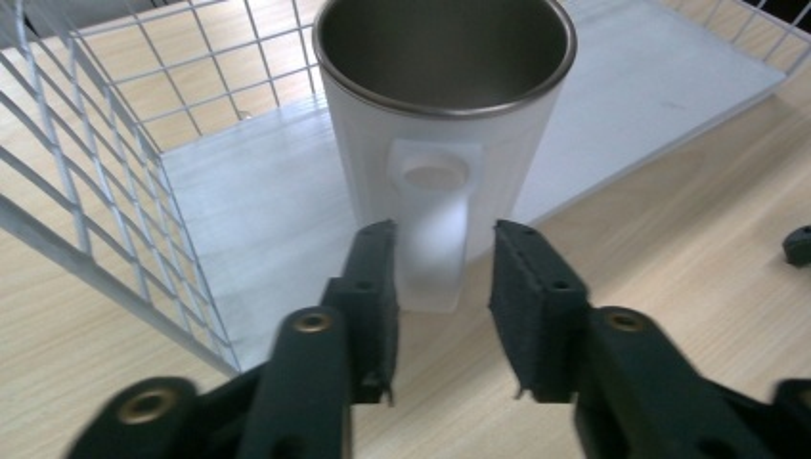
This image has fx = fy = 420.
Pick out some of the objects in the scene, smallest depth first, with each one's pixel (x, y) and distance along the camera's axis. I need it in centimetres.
1. black plastic part: [150, 417]; 6.5 cm
2. black plastic part: [301, 406]; 6.6 cm
3. black plastic part: [639, 396]; 6.7 cm
4. black plastic part: [538, 305]; 9.4 cm
5. white wire basket: [178, 159]; 24.1 cm

